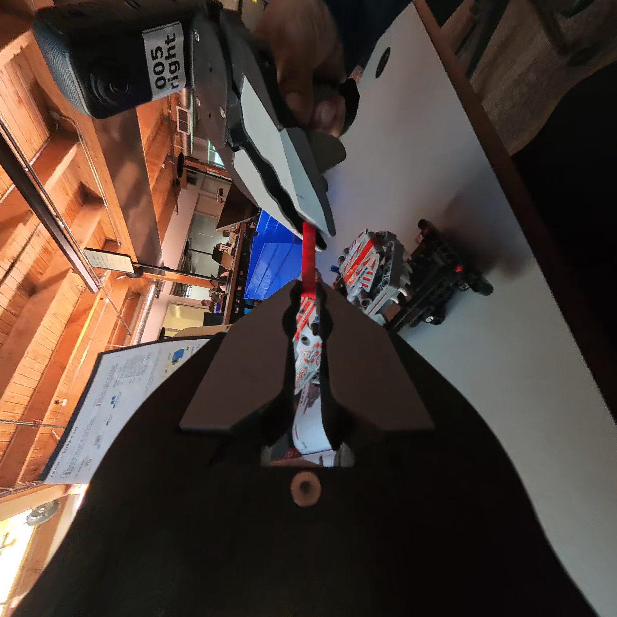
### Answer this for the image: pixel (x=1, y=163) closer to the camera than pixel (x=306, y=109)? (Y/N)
N

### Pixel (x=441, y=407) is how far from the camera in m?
Maybe 0.069 m.

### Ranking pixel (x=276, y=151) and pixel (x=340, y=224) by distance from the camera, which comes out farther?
Pixel (x=340, y=224) sits farther back.

